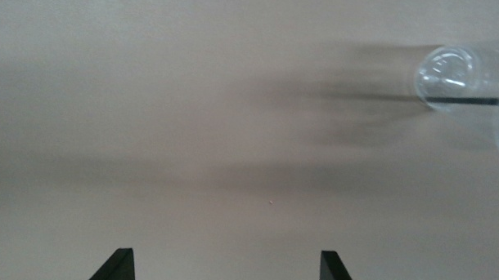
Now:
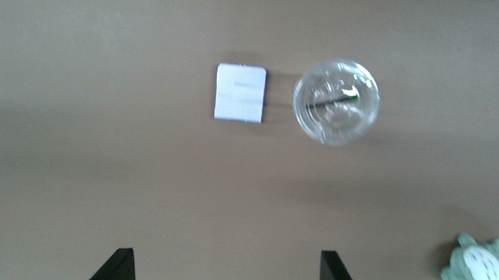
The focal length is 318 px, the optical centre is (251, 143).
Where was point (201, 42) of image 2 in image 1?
out of view
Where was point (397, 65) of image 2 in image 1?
out of view
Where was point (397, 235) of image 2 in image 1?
out of view
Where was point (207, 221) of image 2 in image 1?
[270, 269]
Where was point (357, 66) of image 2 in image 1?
out of view
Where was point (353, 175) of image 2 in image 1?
[489, 196]
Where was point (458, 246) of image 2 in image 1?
out of view
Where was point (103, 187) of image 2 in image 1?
[113, 230]
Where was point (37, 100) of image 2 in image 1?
out of view
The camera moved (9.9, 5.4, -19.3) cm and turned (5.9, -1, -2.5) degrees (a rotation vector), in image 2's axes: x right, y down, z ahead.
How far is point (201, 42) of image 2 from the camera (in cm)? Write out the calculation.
Same point in image 1: out of view, so can't triangulate
Depth: about 49.1 cm
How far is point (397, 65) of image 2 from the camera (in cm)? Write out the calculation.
Same point in image 1: out of view, so can't triangulate
Depth: about 49.5 cm
